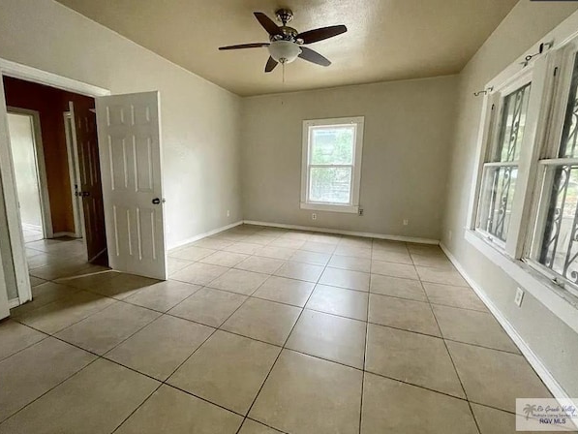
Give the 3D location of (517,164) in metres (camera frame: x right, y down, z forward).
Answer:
(1.87, -0.43, 2.24)

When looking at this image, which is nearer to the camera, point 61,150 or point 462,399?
point 462,399

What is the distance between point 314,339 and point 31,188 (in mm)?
5415

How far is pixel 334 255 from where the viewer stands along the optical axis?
3.79 m

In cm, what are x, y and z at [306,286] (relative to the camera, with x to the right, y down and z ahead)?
(18, 73, 279)

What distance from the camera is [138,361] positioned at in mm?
1662

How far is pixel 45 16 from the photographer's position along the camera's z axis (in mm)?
2215

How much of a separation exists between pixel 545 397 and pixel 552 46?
2129mm

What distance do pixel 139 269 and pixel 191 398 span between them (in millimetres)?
1907

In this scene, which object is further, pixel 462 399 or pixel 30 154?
pixel 30 154

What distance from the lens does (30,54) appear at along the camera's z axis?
2150mm

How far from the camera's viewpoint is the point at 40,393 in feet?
4.61

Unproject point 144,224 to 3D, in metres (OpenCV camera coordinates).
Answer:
(-1.54, 0.08, 2.78)

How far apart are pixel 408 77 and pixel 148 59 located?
144 inches

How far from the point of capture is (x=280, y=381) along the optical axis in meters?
1.56

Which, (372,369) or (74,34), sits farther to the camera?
(74,34)

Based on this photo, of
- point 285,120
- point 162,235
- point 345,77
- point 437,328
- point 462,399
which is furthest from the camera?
point 285,120

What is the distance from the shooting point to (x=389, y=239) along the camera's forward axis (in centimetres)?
464

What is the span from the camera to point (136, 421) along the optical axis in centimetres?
128

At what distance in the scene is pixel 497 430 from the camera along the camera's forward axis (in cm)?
131

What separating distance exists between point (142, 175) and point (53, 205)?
2989 millimetres

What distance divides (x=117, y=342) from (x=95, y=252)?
203 cm

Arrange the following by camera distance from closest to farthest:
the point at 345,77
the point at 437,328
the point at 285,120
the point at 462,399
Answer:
the point at 462,399, the point at 437,328, the point at 345,77, the point at 285,120
